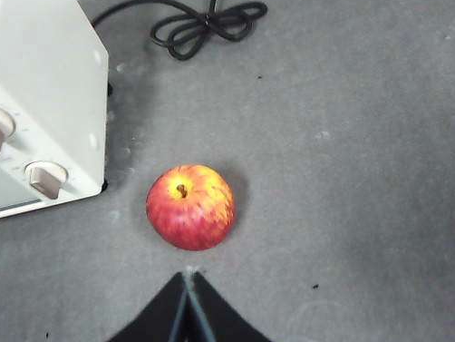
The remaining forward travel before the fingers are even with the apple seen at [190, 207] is eight inches.
